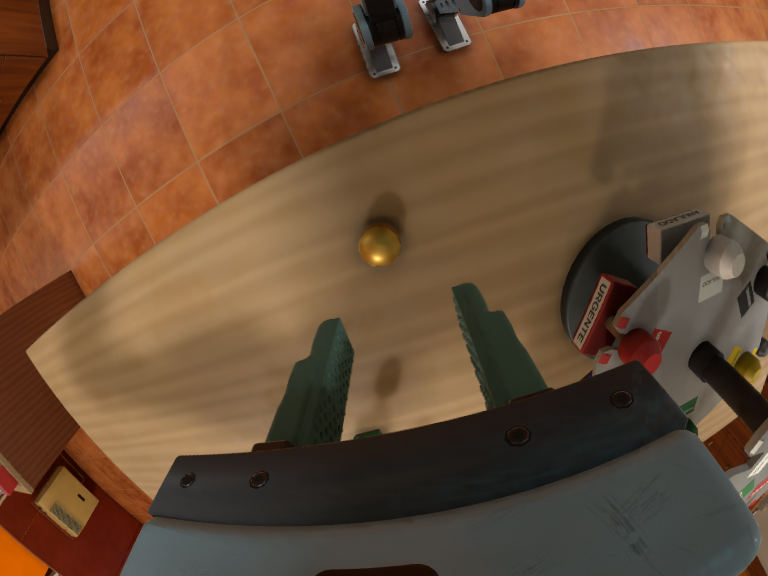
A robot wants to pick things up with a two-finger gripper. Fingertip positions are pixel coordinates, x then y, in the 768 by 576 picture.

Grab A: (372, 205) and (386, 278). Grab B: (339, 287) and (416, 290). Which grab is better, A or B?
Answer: A

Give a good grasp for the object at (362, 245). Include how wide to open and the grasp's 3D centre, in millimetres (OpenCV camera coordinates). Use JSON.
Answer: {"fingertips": [[345, 240], [414, 245]], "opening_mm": 50, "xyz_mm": [-3, -32, 248]}

